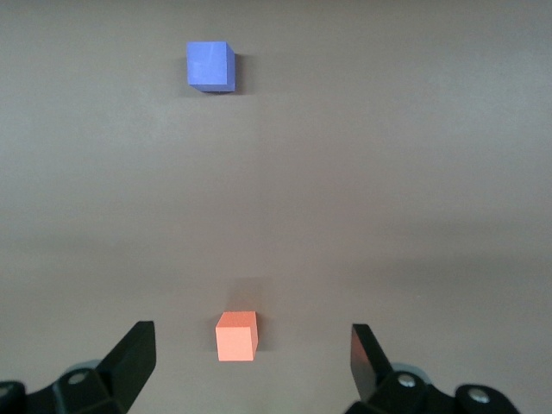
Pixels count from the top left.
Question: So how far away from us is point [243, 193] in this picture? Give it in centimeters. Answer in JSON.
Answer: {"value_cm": 58.1}

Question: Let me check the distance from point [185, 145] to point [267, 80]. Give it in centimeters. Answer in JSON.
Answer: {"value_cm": 17.8}

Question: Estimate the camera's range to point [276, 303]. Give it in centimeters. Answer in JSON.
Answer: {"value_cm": 60.9}

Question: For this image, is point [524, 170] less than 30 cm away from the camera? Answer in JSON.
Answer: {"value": false}

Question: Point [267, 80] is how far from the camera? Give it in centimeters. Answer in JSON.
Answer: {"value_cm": 54.7}

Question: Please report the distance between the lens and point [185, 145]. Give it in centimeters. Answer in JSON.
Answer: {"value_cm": 57.4}

